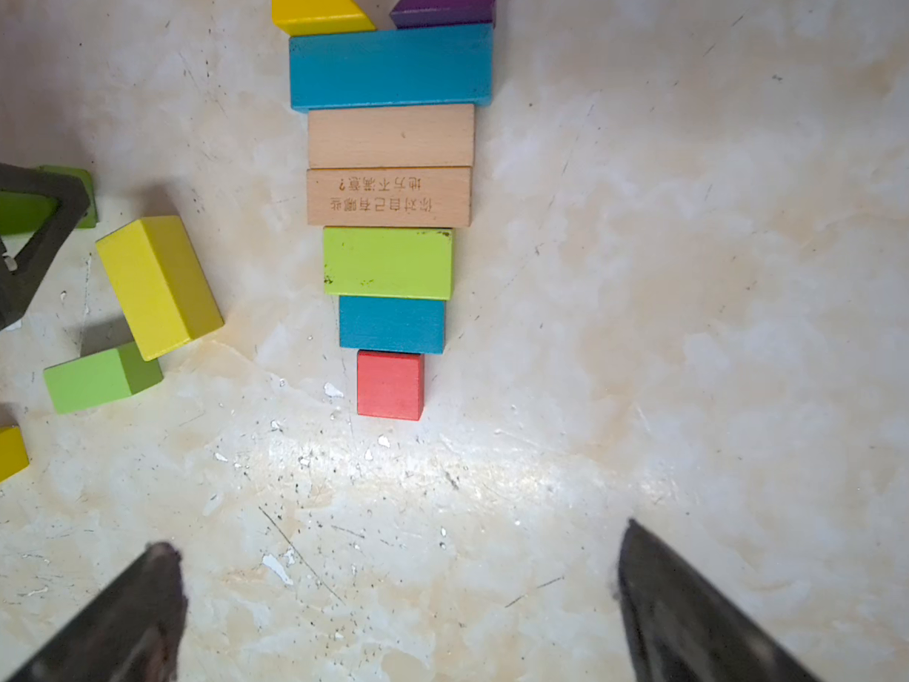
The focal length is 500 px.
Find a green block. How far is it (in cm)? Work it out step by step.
Pixel: (386, 262)
Endpoints: (324, 262), (452, 265)
Span in pixels = √((452 - 324)² + (265 - 262)²) = 128 px
True span ≈ 6.0 cm
Distance = focal length · true span / span in pixels = 500 · 6.0 / 128 = 23.4 cm
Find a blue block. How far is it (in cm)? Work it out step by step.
Pixel: (401, 67)
Endpoints: (291, 70), (491, 64)
Span in pixels = √((491 - 291)² + (70 - 64)²) = 200 px
True span ≈ 8.8 cm
Distance = focal length · true span / span in pixels = 500 · 8.8 / 200 = 22.0 cm
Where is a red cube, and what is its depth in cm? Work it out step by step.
Pixel: (391, 373)
Endpoints: (357, 383), (423, 388)
Span in pixels = √((423 - 357)² + (388 - 383)²) = 66 px
True span ≈ 3.1 cm
Distance = focal length · true span / span in pixels = 500 · 3.1 / 66 = 23.5 cm
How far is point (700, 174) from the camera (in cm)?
20.9
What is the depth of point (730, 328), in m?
0.21
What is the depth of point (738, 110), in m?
0.20
